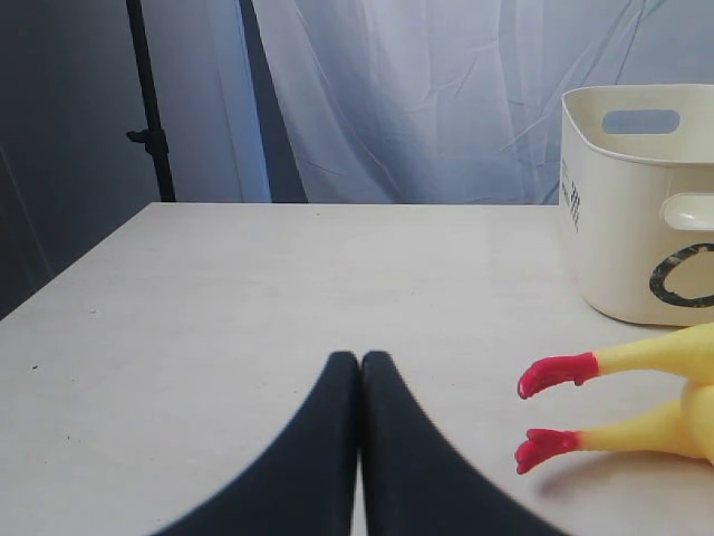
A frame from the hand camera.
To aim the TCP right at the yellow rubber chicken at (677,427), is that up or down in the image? Down.
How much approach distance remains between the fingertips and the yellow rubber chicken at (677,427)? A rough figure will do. 16 centimeters.
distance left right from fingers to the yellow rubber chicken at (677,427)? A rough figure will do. Right: 18 centimeters.
